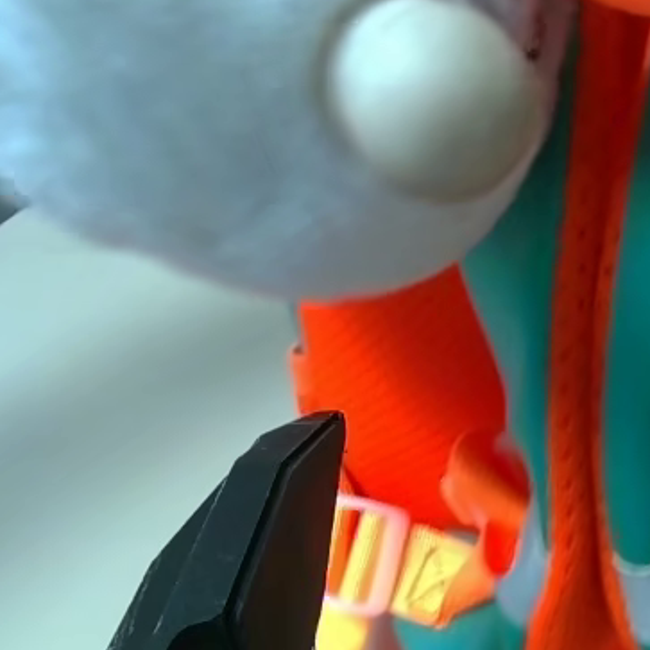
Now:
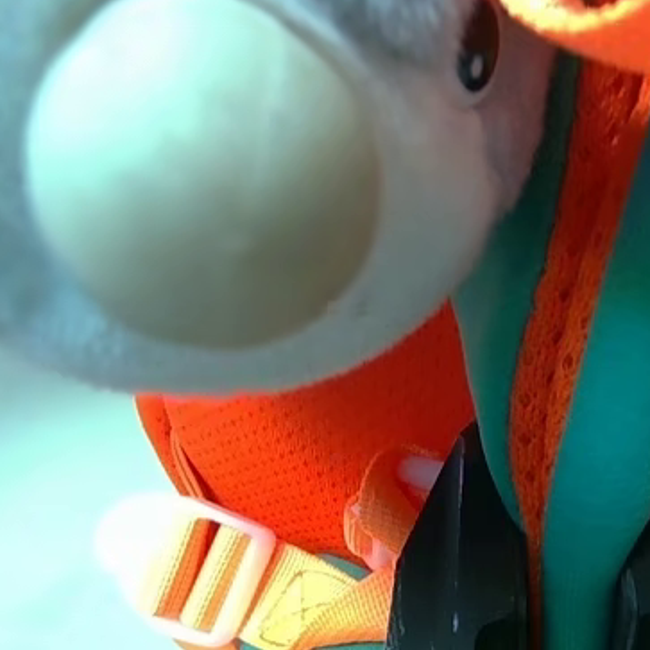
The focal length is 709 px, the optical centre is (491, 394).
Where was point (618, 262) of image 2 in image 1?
moved
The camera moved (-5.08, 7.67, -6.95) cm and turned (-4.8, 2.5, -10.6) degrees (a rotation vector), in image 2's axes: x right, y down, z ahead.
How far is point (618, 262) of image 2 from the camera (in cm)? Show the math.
Match in image 1: it moved, so can't triangulate
Depth: about 7.0 cm
